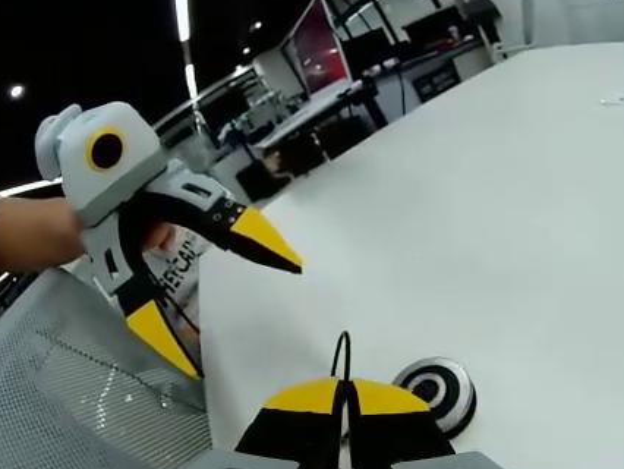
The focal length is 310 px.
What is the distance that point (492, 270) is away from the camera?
0.179 meters

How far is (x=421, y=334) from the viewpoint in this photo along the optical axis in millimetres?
174

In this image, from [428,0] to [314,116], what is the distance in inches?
117.99

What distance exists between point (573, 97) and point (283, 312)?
0.486 meters

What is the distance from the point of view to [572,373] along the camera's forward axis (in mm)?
96

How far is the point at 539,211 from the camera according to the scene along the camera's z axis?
0.191 metres

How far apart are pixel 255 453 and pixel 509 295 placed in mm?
165

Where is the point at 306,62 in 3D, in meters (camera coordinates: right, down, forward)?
(-0.024, -0.477, 0.768)

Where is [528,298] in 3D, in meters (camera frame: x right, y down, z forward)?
(0.124, 0.039, 0.146)

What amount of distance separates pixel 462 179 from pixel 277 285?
22.2 cm

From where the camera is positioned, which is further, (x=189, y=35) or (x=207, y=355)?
(x=189, y=35)

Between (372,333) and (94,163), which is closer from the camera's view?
(94,163)

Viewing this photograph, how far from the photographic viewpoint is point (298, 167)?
110.94 inches

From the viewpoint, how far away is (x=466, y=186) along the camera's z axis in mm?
276

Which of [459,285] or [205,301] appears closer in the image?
[459,285]

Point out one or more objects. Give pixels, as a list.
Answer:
- rubber ring [342,356]

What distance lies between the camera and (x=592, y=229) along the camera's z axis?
0.145 metres

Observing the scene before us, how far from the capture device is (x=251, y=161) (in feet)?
10.369
